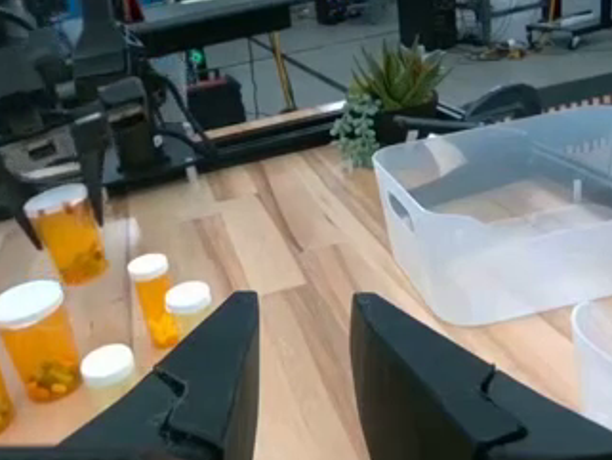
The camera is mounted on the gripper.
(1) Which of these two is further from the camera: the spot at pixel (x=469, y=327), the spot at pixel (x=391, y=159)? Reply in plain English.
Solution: I'd go with the spot at pixel (x=391, y=159).
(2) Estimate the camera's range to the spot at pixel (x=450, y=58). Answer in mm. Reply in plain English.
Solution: Estimated at 4674 mm.
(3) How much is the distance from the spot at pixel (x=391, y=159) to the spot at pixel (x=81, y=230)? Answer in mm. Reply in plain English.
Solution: Around 253 mm.
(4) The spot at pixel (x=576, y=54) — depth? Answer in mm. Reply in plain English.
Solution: Approximately 4403 mm.
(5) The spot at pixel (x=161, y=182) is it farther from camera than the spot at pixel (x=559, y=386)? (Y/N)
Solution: Y
